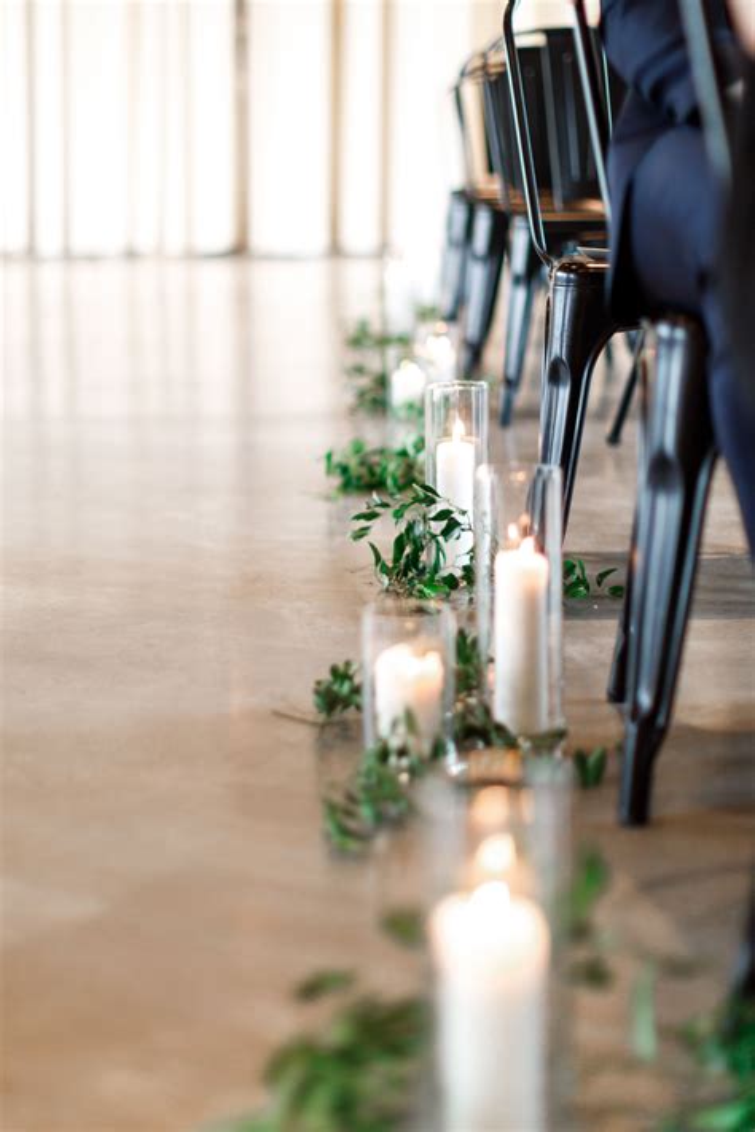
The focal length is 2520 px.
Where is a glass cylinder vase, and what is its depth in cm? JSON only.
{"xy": [520, 594], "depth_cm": 244.1}
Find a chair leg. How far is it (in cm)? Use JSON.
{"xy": [663, 546], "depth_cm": 230.4}
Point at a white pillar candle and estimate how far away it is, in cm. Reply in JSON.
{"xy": [521, 639], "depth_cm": 244.7}
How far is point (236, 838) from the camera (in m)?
2.292
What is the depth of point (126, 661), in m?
2.795
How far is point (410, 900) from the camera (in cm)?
181.6
